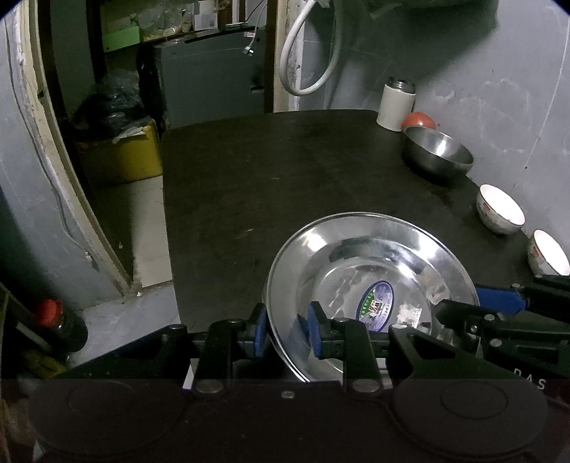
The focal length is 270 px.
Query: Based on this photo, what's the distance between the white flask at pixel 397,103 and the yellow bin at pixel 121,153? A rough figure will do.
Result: Approx. 153 centimetres.
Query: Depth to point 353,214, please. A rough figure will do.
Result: Approx. 21 centimetres.
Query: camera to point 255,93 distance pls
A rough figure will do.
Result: Approx. 101 centimetres.
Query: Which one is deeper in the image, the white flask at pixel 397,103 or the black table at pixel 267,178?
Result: The white flask.
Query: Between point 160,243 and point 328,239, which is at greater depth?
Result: Point 160,243.
